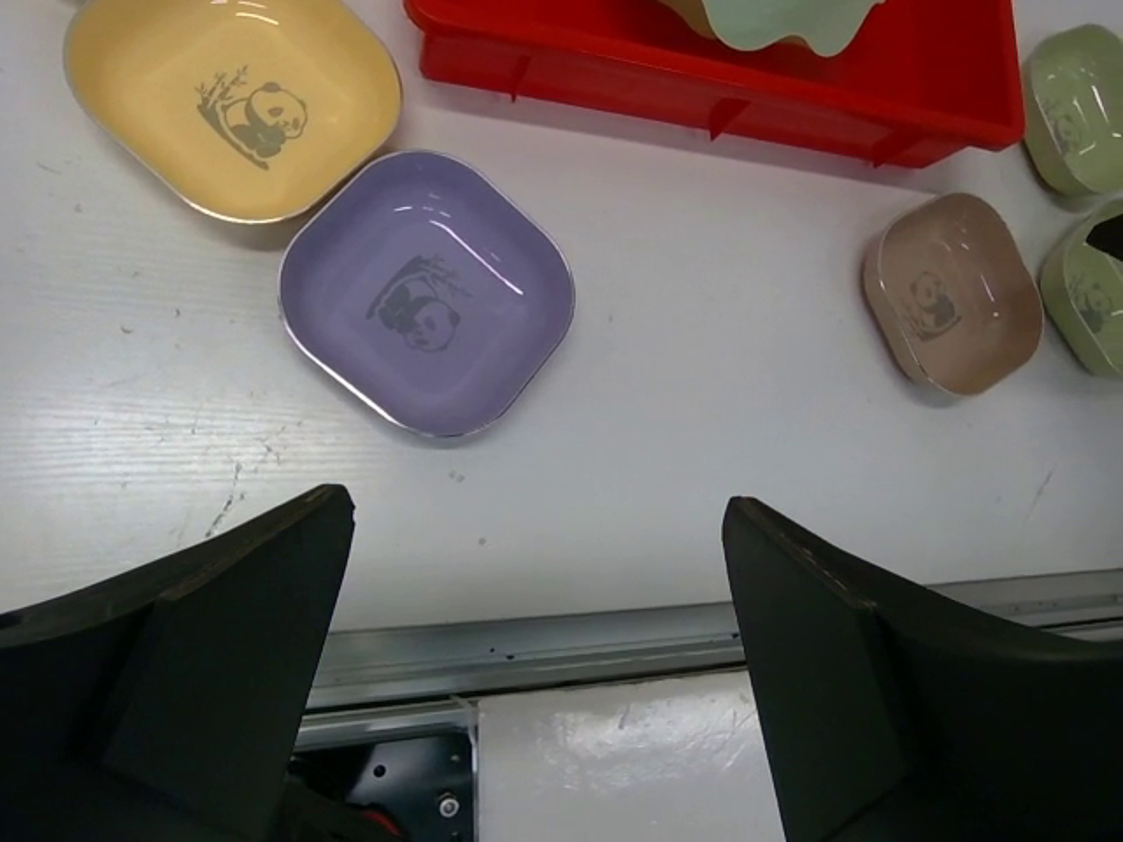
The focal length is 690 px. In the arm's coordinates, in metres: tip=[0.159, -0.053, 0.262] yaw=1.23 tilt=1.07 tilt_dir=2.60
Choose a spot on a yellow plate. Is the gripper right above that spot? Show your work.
Yellow plate: at (255, 104)
Where the gripper would land: (401, 522)
Error right in the image ≈ -0.093 m
Error up in the image ≈ 0.234 m
Image right, in the arm's axes = (cos(yaw), sin(yaw)) = (cos(1.23), sin(1.23)) = (0.334, 0.942)
Image up, in the arm's axes = (-sin(yaw), cos(yaw)) = (-0.942, 0.334)
Move = error right · image right + error up · image up = -0.093 · (0.334, 0.942) + 0.234 · (-0.942, 0.334) = (-0.251, -0.009) m
Goal = tip + move = (0.159, -0.053) + (-0.251, -0.009) = (-0.092, -0.062) m
Length of the move = √((-0.251)² + (-0.009)²) = 0.251 m
Lined up (within 0.02 m)? 0.251 ≥ 0.02, so no
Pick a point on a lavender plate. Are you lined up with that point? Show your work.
Lavender plate: at (427, 293)
Where the gripper would land: (401, 522)
Error right in the image ≈ 0.009 m
Error up in the image ≈ 0.134 m
Image right, in the arm's axes = (cos(yaw), sin(yaw)) = (cos(1.23), sin(1.23)) = (0.334, 0.942)
Image up, in the arm's axes = (-sin(yaw), cos(yaw)) = (-0.942, 0.334)
Move = error right · image right + error up · image up = 0.009 · (0.334, 0.942) + 0.134 · (-0.942, 0.334) = (-0.123, 0.053) m
Goal = tip + move = (0.159, -0.053) + (-0.123, 0.053) = (0.036, 0.000) m
Length of the move = √((-0.123)² + 0.053²) = 0.134 m
Lined up (within 0.02 m)? 0.134 ≥ 0.02, so no
